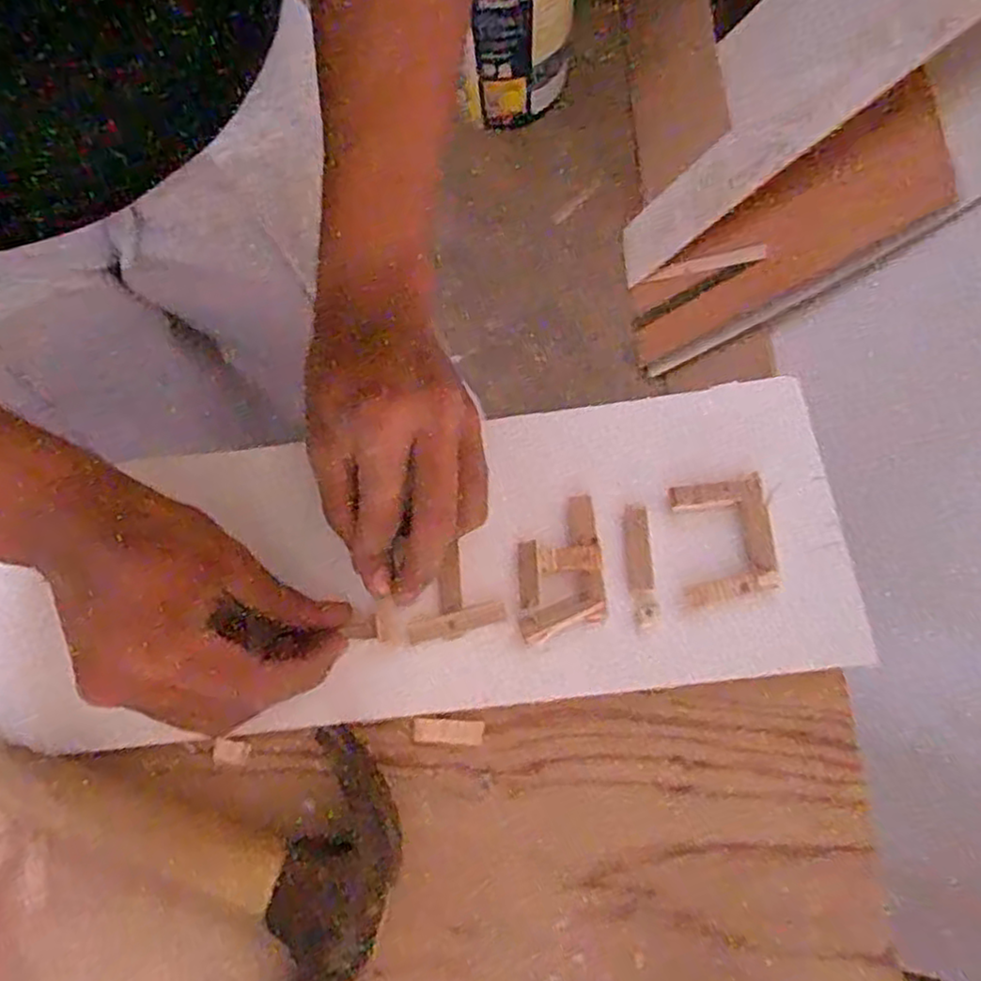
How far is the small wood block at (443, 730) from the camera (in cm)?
33.4
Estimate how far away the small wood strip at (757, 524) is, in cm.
33.5
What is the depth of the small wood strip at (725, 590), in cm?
32.8
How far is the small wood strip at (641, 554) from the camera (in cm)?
34.2
